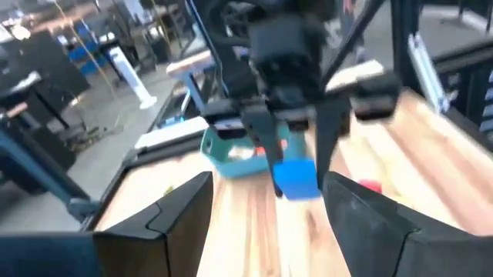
Is the gripper to the left of the teal bin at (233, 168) in the image? Yes or no? -> No.
Is the gripper to the left of the blue block at (295, 171) in the image? Yes or no? -> Yes.
remaining gripper advance to the blue block at (295, 171)? -> In the gripper's forward direction, the gap from the tips to the blue block at (295, 171) measures 0.071 m.
